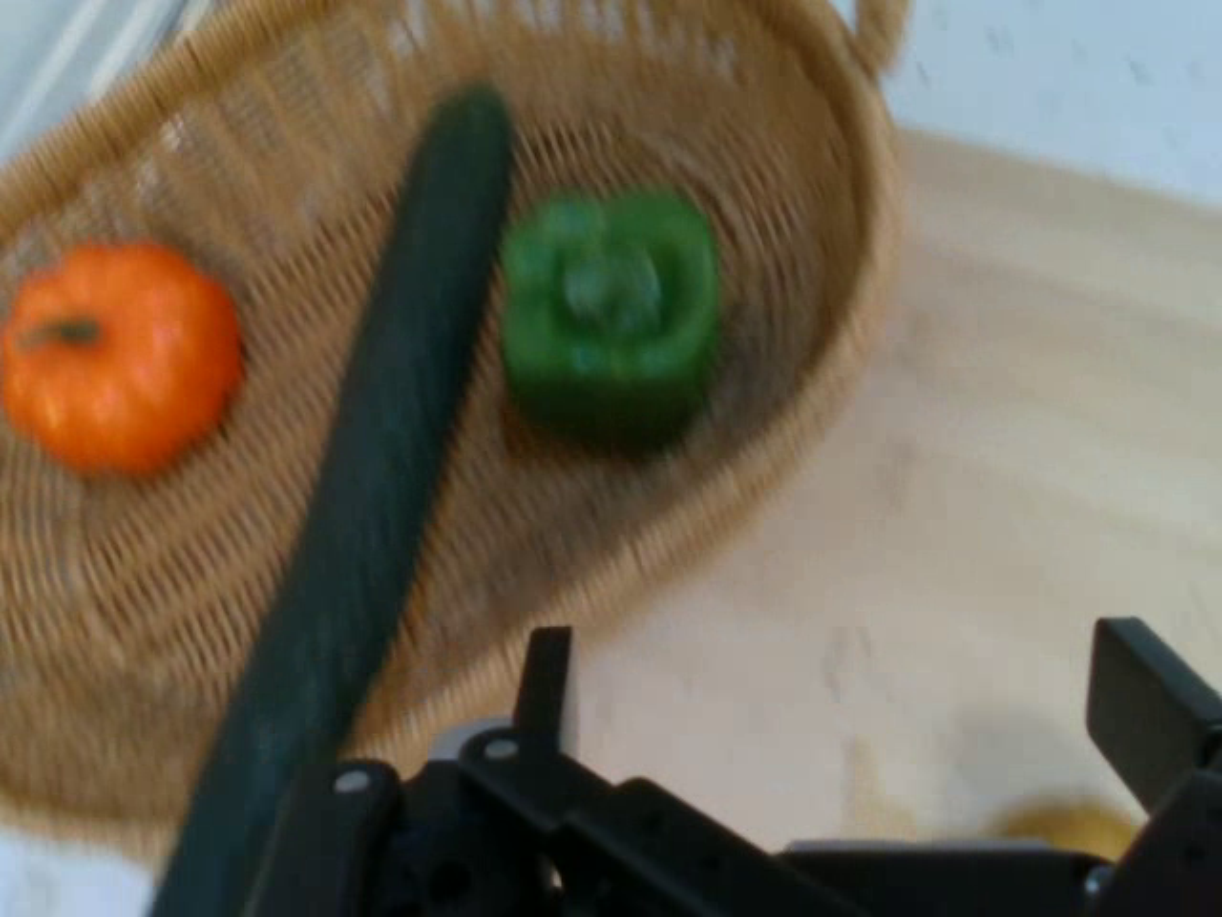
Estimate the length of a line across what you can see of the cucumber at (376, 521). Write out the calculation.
True span ≈ 3.3 cm
Endpoints: (312, 499), (421, 537)
Span in the image = √((421 − 312)² + (537 − 499)²) = 115 px
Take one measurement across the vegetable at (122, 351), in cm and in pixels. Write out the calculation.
True span ≈ 7.8 cm
Endpoints: (122, 245), (122, 470)
Span in the image = 470 − 245 = 225 px
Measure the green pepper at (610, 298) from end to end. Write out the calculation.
True span ≈ 7.8 cm
Endpoints: (610, 201), (610, 444)
Span in the image = 444 − 201 = 243 px
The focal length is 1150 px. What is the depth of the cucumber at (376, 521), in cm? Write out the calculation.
Depth = focal length × true span ÷ span in the image = 1150 × 3.3 ÷ 115 = 33.0 cm
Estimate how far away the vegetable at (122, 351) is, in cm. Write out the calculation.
Depth = focal length × true span ÷ span in the image = 1150 × 7.8 ÷ 225 = 39.9 cm
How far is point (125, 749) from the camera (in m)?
0.370
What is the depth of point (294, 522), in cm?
40.4
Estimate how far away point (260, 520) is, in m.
0.407
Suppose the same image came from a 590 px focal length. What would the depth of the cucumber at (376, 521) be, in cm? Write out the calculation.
Depth = focal length × true span ÷ span in the image = 590 × 3.3 ÷ 115 = 16.9 cm
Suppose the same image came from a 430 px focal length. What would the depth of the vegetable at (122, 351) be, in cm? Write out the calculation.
Depth = focal length × true span ÷ span in the image = 430 × 7.8 ÷ 225 = 14.9 cm
